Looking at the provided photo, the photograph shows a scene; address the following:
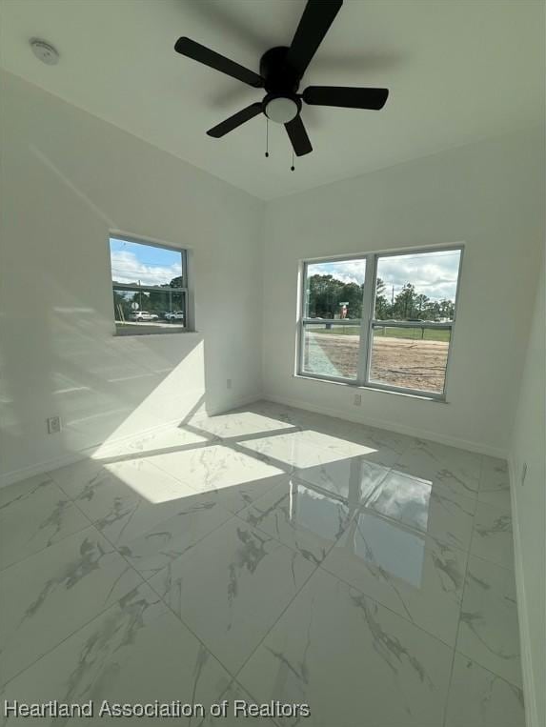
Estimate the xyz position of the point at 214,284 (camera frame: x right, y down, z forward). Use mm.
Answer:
(-710, -960, 3413)

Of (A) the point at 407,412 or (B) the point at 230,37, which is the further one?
(A) the point at 407,412

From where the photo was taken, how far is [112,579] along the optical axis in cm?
140

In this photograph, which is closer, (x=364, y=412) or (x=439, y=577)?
(x=439, y=577)

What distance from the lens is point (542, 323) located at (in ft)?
6.34

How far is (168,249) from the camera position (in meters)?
3.02

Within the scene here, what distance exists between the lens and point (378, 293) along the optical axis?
3.29 meters

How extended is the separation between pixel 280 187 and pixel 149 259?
186 cm

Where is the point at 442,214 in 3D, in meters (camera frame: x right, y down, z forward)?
(1.63, -1.43, 2.71)

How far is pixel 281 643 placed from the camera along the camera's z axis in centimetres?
115

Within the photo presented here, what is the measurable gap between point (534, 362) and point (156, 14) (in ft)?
10.4

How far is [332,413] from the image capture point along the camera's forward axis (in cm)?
367

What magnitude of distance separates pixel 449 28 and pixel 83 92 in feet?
7.93

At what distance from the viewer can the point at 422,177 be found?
277 cm

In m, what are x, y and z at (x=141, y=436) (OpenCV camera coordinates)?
(-1.37, 0.77, 2.91)

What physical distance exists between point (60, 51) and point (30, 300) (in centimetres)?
159

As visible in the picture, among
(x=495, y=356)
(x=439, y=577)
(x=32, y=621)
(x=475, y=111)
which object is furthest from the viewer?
(x=495, y=356)

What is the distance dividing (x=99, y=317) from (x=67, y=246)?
0.60 metres

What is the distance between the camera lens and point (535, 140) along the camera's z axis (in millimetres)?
2283

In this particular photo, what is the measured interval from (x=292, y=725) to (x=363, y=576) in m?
0.66

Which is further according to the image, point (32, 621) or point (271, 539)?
point (271, 539)

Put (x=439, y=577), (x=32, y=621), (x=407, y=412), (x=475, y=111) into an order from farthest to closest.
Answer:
(x=407, y=412), (x=475, y=111), (x=439, y=577), (x=32, y=621)

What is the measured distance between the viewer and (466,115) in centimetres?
219
